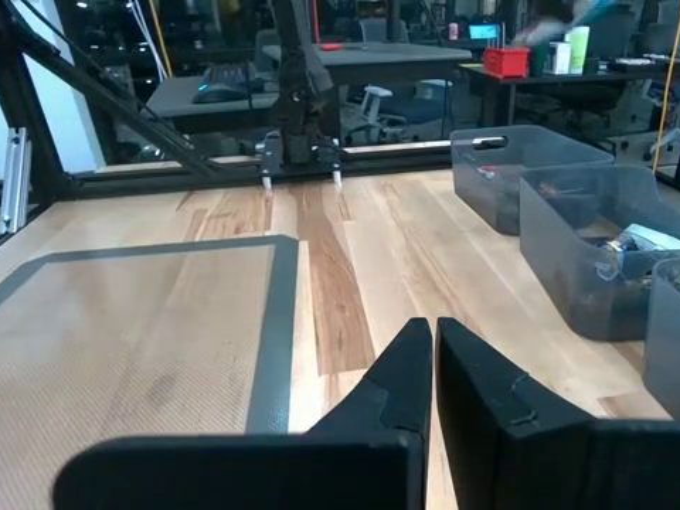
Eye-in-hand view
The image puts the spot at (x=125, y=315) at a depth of 426 millimeters.
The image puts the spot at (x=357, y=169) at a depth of 751 millimeters.
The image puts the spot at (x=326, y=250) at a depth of 511 millimeters.
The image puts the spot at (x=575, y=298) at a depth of 338 millimeters.
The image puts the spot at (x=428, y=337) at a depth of 90 millimeters.
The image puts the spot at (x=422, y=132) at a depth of 3185 millimeters.
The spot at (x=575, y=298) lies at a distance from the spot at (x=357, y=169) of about 472 millimeters.
